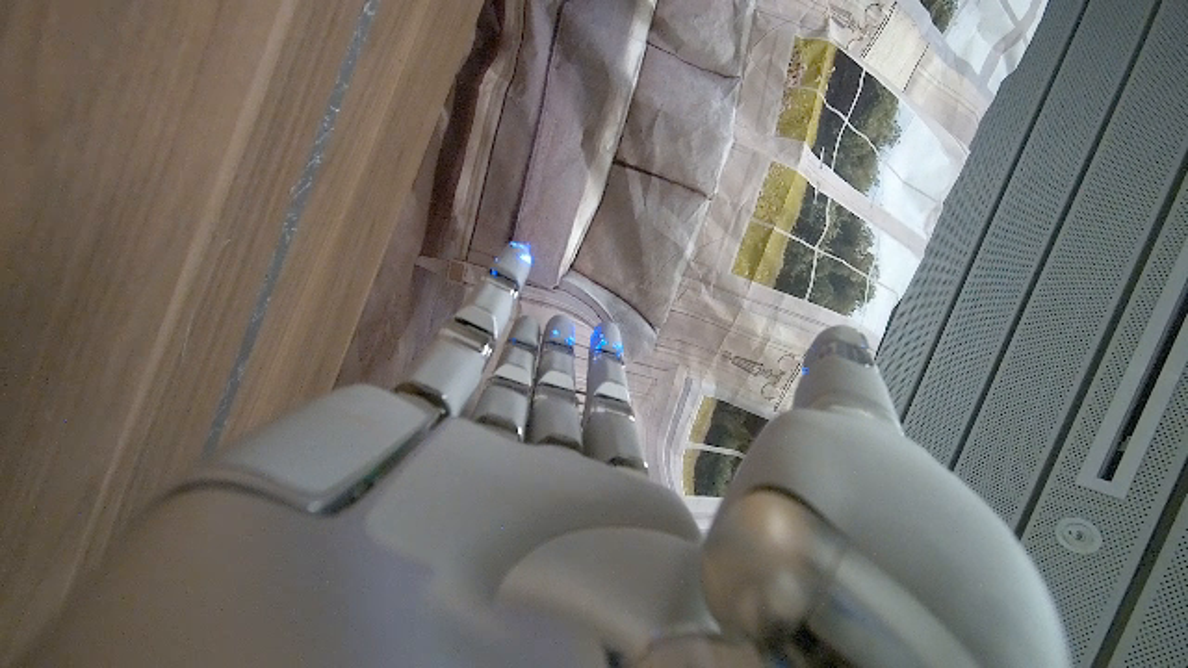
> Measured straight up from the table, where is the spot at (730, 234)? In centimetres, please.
40.8 cm
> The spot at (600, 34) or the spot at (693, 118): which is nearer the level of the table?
the spot at (600, 34)
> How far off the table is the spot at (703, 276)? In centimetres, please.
40.0 cm
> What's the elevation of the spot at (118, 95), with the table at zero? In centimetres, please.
0.0 cm
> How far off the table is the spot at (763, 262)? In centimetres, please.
46.7 cm
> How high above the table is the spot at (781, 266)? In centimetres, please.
49.6 cm
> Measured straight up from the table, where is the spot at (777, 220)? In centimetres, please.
45.7 cm
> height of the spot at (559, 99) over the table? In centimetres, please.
12.6 cm
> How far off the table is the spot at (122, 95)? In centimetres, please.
0.0 cm
